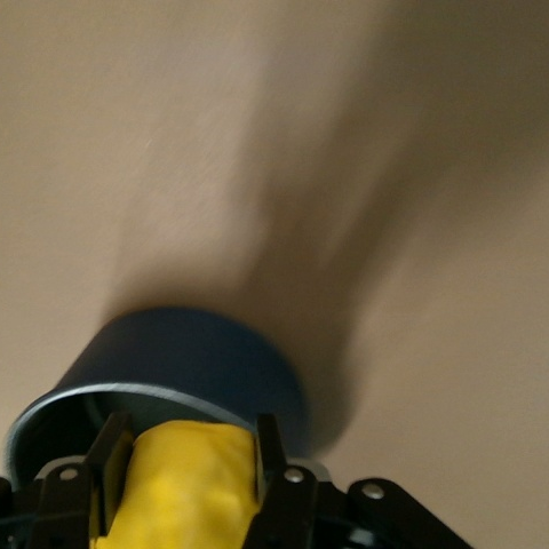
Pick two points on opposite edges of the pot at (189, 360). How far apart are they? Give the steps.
True size ≈ 14.8 cm
Opposite edges: (31, 404), (296, 375)
Size in pixels = √((296 − 31)² + (404 − 375)²) = 267 px
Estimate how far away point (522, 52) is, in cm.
18.6
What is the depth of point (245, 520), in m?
0.120
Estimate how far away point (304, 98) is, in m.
0.210
